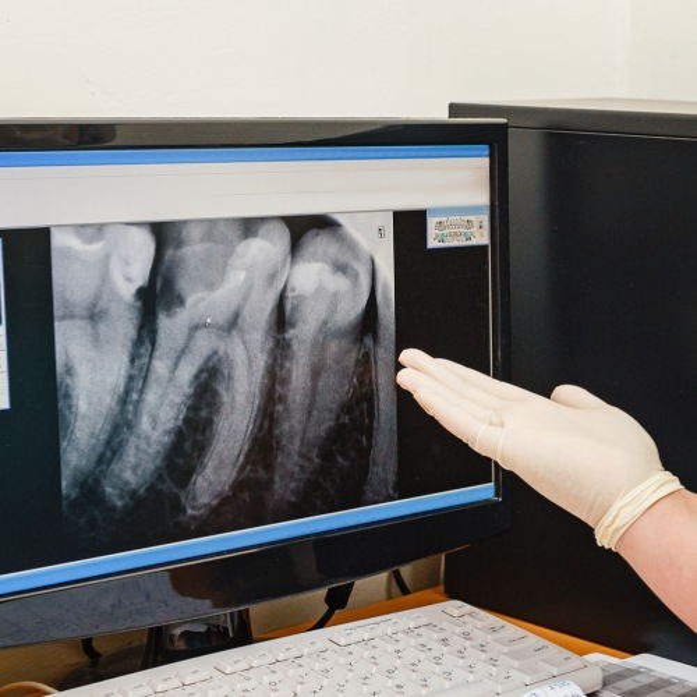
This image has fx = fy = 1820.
Prompt: How far would I have to move to get from the white latex glove at pixel (548, 441) to the point at (342, 297) in a straight line? No need to be exact.
Response: 0.2m

Prompt: Could you work out the distance between the point at (469, 335) and the point at (448, 84)?
A) 1.3m B) 0.8m C) 0.3m D) 0.5m
Response: C)

Prompt: depth from camera for the point at (342, 297)
A) 1.3m B) 1.9m
Response: A)

Prompt: From the camera, how far is the white latex glove at pixel (548, 441)?
A) 1.1m B) 0.6m
Response: A)

